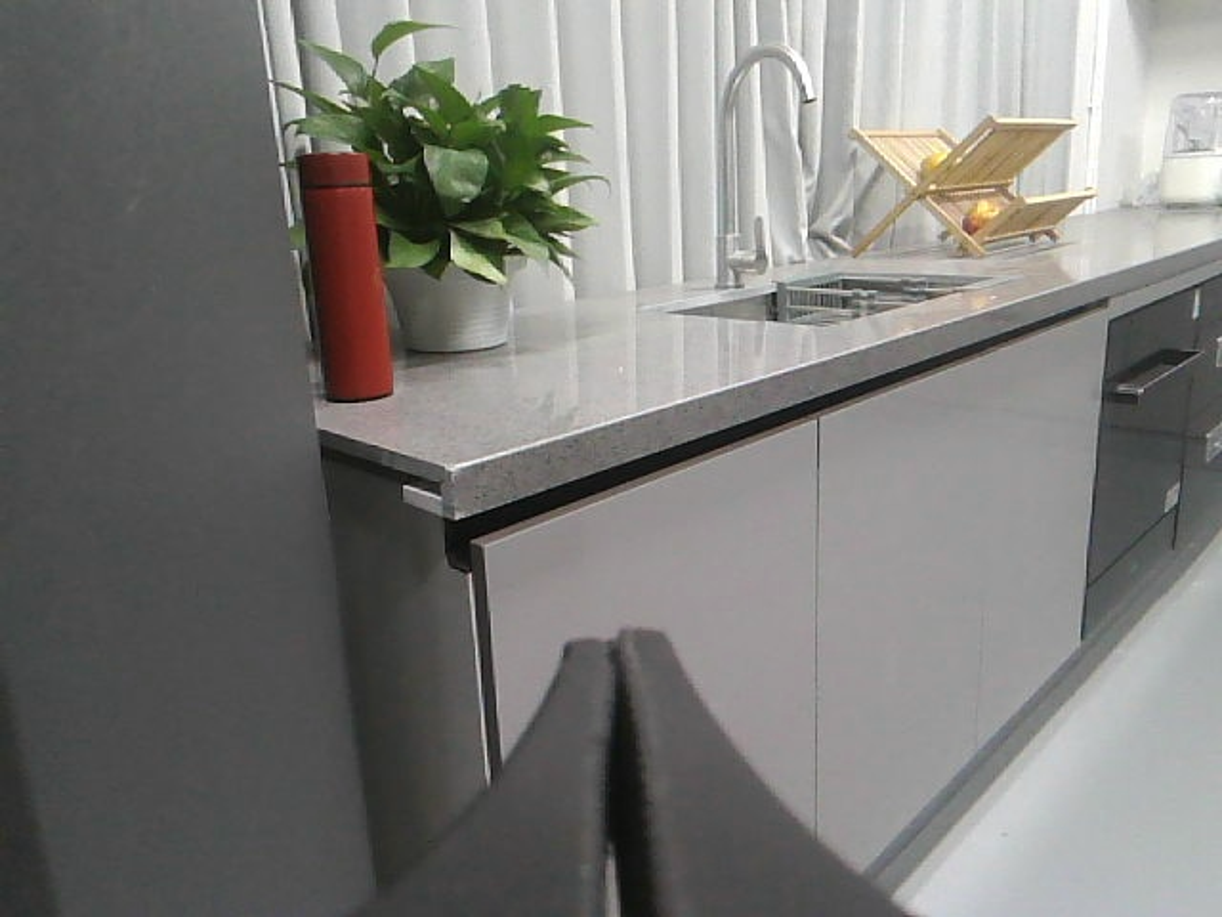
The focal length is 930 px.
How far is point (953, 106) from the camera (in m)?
2.369
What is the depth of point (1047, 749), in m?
1.739
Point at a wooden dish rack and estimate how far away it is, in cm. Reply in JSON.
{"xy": [963, 180], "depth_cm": 207.4}
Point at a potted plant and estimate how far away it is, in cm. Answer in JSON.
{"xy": [449, 213], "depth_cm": 98.8}
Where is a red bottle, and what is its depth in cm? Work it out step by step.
Position in the image: (348, 277)
Endpoints: (331, 152), (361, 401)
Span in the image = √((361 − 331)² + (401 − 152)²) = 251 px
True span ≈ 22.1 cm
Distance from the camera = focal length × true span / span in the image = 930 × 22.1 / 251 = 81.9 cm
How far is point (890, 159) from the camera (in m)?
2.033
